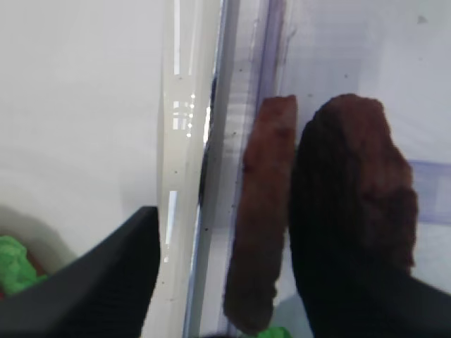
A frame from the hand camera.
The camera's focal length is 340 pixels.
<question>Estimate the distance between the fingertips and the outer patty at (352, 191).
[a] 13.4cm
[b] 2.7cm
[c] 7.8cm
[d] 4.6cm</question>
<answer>[d]</answer>
